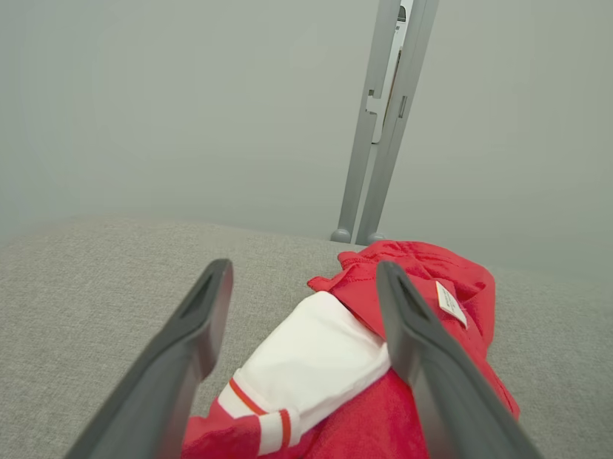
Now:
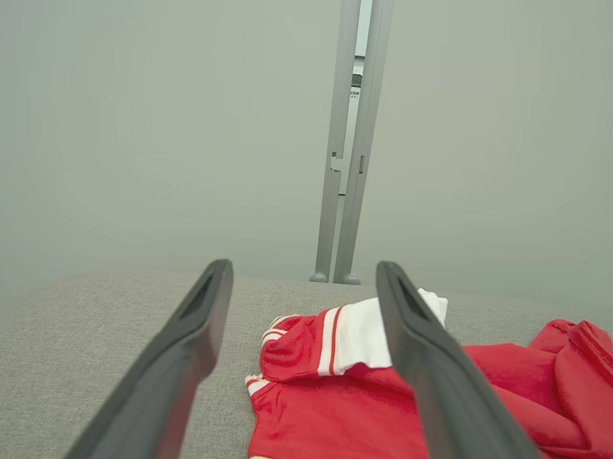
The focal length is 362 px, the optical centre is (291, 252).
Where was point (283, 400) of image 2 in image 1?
hidden
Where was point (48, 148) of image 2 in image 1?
[46, 70]
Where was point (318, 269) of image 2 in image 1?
[341, 224]
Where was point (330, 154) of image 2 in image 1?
[367, 92]
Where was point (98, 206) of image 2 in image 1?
[102, 140]
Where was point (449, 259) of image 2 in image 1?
[488, 224]
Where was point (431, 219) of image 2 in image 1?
[476, 178]
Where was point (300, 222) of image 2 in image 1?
[325, 171]
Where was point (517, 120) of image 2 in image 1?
[597, 65]
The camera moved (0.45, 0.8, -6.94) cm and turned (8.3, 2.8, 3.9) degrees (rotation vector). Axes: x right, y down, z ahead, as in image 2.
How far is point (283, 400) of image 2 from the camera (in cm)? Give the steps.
Same point in image 1: hidden, so can't triangulate
Depth: about 28.1 cm
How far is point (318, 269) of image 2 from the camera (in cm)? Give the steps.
Same point in image 1: (341, 224)
Lens distortion: small
With the camera's turn undone = (341, 224) rotated by (-8.3, -2.8, -3.9) degrees = (323, 274)
Parallax in x = 323 - 318 = 5 px, too small to triangulate
Depth: about 81.1 cm
